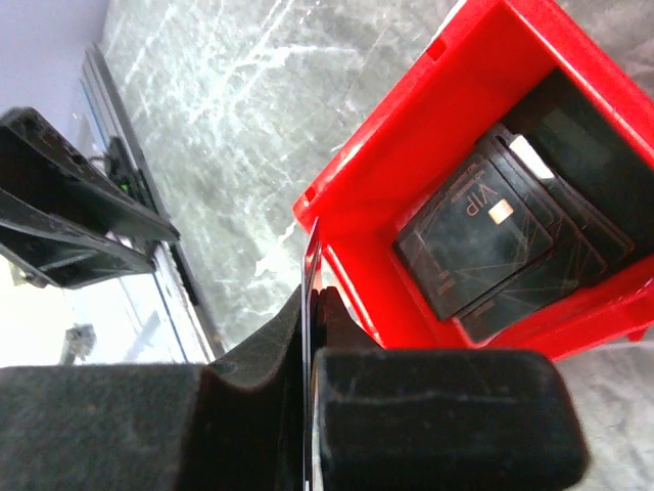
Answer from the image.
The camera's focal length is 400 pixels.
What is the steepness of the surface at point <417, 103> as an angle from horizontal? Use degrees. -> 84 deg.
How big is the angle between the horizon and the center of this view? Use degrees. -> 44 deg.
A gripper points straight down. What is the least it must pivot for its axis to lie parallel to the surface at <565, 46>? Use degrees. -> 81 deg.
